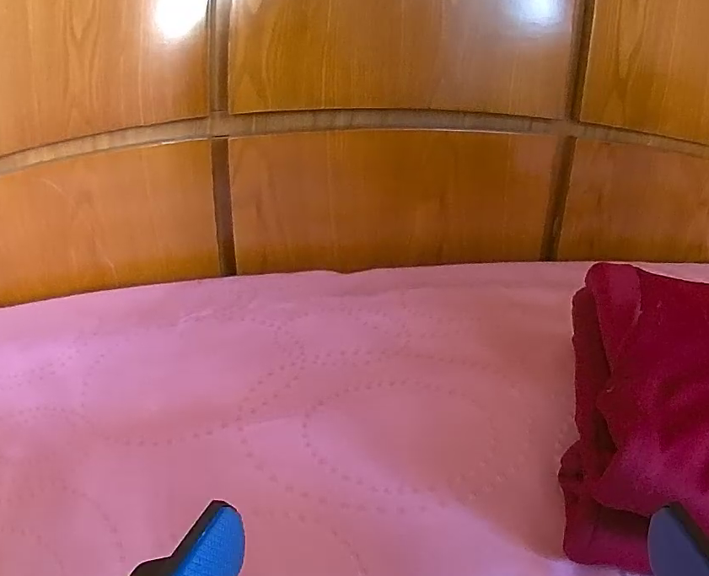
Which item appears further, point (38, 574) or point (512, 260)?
point (512, 260)

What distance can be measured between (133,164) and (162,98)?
0.07 m

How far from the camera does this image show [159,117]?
18.44 inches

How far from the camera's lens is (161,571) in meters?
0.08

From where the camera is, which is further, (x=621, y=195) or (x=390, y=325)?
(x=621, y=195)

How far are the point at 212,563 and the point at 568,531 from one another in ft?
0.51

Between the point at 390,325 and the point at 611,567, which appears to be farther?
the point at 390,325

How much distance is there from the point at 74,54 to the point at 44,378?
305 millimetres

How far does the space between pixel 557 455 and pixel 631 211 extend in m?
0.46

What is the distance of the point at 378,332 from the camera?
39.1 centimetres

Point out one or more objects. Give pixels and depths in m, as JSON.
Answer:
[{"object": "glossy wooden panelled wall", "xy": [362, 57], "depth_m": 0.474}]

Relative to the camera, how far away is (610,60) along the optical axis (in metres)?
0.49

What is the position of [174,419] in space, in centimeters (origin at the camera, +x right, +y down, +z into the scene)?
(-11.2, 7.5, 29.3)

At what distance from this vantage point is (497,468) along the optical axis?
0.790ft

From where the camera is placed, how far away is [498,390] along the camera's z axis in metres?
0.30

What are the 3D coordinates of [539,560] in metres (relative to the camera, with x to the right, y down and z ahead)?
(0.075, 0.114, 0.186)

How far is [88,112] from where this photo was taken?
1.477 ft

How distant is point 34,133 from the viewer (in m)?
0.45
